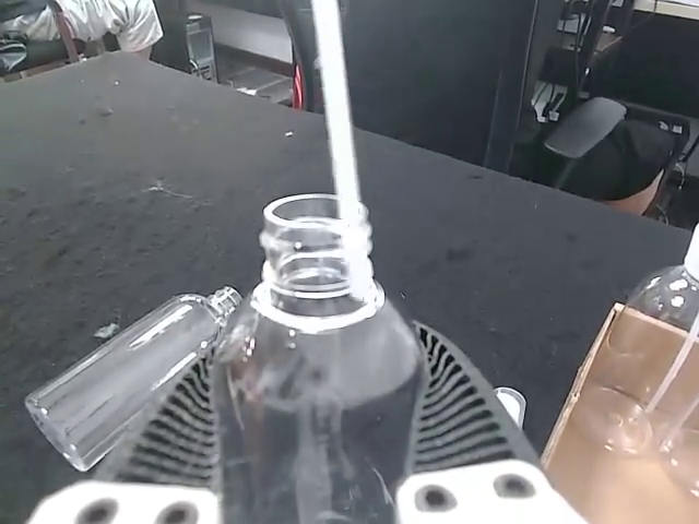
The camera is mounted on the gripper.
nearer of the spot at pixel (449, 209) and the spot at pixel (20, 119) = spot at pixel (449, 209)
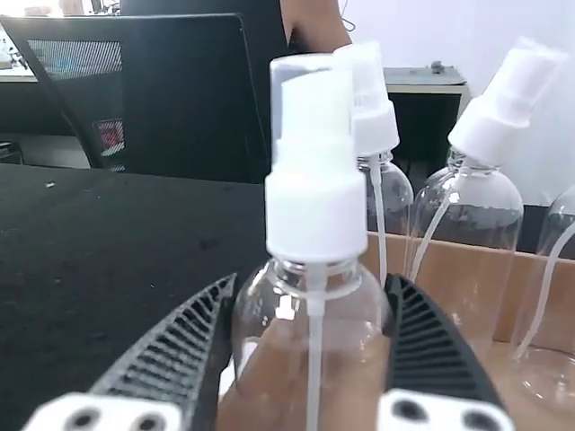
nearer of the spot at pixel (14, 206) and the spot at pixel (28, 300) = spot at pixel (28, 300)
